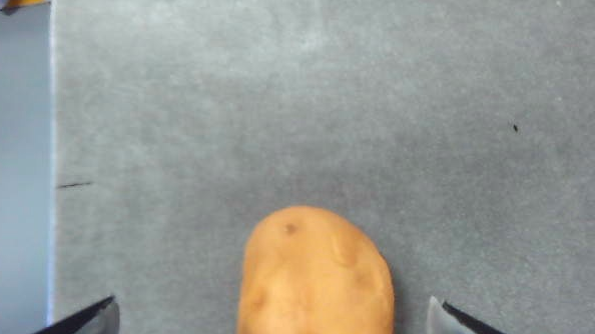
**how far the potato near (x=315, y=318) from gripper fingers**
23 millimetres

